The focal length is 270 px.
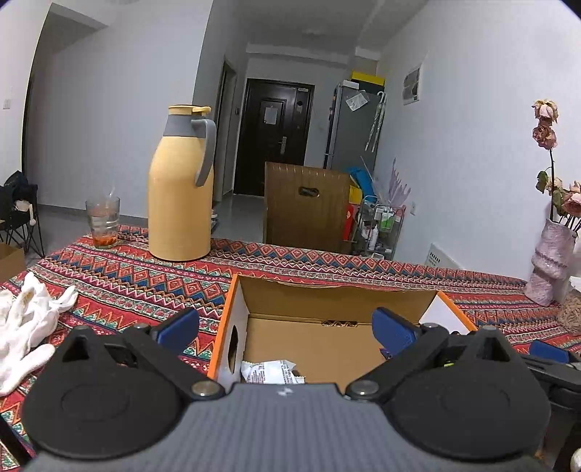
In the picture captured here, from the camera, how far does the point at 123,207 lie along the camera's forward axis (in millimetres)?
2683

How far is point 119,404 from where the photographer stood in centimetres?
4.5

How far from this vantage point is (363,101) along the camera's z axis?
2675 millimetres

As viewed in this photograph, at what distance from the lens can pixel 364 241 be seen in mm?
2149

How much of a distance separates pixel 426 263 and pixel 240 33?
3.96 metres

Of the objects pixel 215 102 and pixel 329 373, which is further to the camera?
pixel 215 102

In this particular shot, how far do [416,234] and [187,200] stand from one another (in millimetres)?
1671

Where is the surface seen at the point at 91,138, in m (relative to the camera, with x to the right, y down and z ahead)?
(-2.266, -1.205, 2.389)

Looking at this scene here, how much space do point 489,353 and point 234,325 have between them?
26.5 cm

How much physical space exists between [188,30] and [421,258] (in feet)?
9.79

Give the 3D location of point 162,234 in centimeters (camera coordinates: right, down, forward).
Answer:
(-24.7, -1.6, 50.3)

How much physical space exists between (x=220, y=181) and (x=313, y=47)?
2699 millimetres

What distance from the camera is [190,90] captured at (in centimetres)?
226.4

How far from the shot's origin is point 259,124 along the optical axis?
4.49m

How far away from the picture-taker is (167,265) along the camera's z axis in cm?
50.1

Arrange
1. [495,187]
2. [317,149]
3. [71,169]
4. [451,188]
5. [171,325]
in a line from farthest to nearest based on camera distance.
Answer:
[317,149], [71,169], [451,188], [495,187], [171,325]

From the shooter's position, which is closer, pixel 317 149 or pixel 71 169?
pixel 71 169

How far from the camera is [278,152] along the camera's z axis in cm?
465.6

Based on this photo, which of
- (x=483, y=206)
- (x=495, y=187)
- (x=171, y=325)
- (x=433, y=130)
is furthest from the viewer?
(x=433, y=130)

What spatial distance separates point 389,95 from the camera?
2.50 m

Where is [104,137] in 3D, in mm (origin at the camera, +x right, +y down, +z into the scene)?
(-2057, -1191, 2393)

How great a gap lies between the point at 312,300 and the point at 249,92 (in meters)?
4.81

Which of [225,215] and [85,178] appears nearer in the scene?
[85,178]
